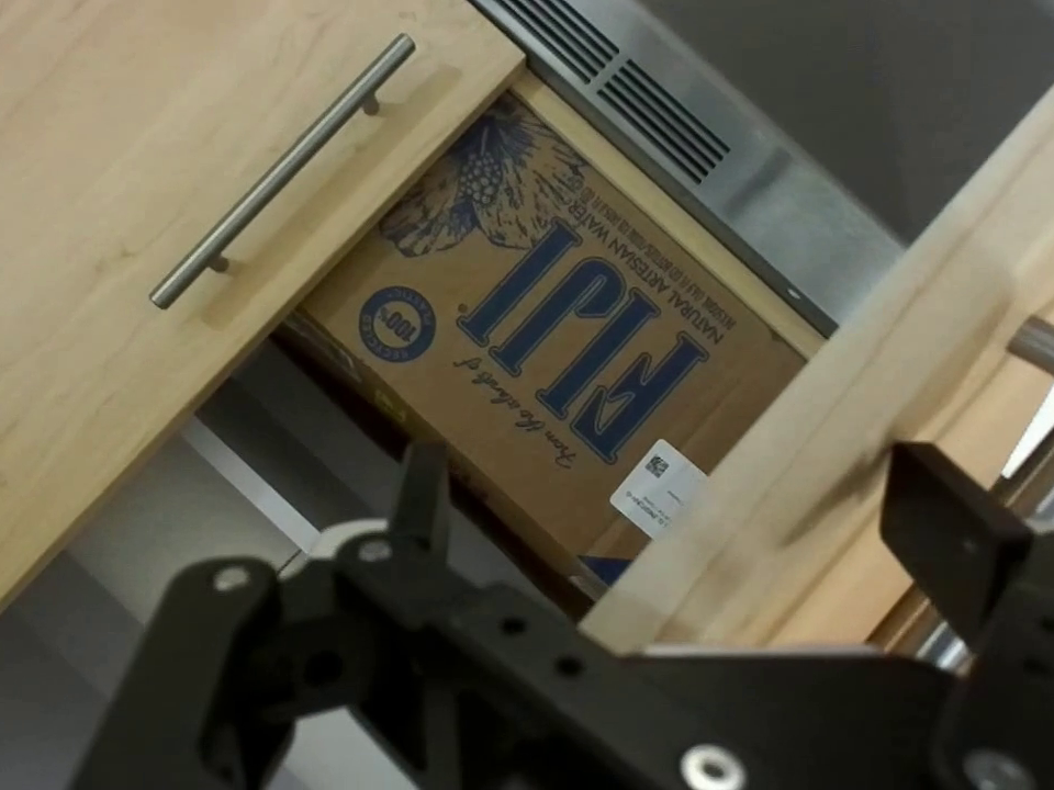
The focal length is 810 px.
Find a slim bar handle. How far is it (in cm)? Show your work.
Position in the image: (284, 169)
Endpoints: (161, 308), (414, 44)
Span in pixels = sqrt((414 - 161)^2 + (308 - 44)^2) = 366 px
Actual span ≈ 19.8 cm
Distance from the camera = focal length * actual span / span in pixels = 810 * 19.8 / 366 = 43.8 cm
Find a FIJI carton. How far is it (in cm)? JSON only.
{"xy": [558, 318], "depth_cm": 48.7}
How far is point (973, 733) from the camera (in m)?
0.074
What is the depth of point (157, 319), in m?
0.445
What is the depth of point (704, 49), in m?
0.473
